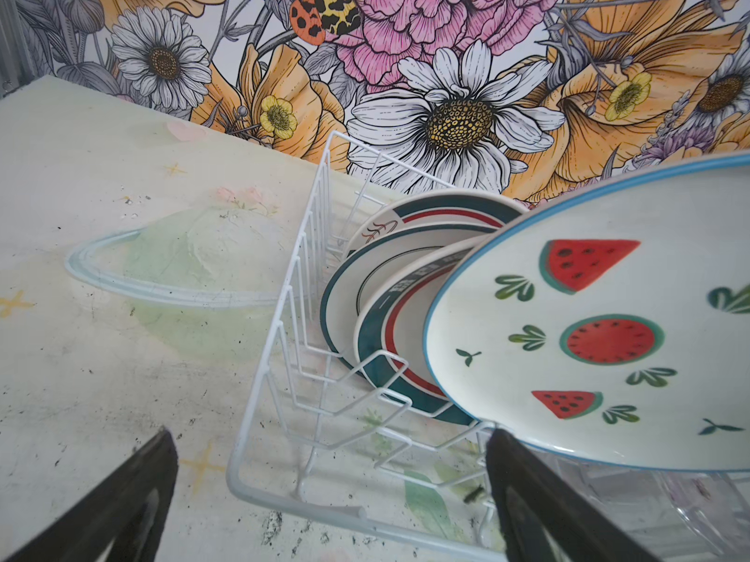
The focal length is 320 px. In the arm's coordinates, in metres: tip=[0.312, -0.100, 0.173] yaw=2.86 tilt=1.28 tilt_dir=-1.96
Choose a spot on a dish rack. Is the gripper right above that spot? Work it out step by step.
Dish rack: at (318, 393)
Spot straight below the gripper: (244, 541)
Error right in the image ≈ 0.045 m
Error up in the image ≈ 0.096 m
Image right, in the arm's axes = (cos(yaw), sin(yaw)) = (cos(2.86), sin(2.86)) = (-0.961, 0.278)
Image up, in the arm's axes = (-sin(yaw), cos(yaw)) = (-0.278, -0.961)
Move = error right · image right + error up · image up = 0.045 · (-0.961, 0.278) + 0.096 · (-0.278, -0.961) = (-0.070, -0.080) m
Target = tip + move = (0.312, -0.100) + (-0.070, -0.080) = (0.242, -0.180) m
Distance to move = √((-0.070)² + (-0.080)²) = 0.106 m
Lined up (within 0.02 m)? 0.106 ≥ 0.02, so no
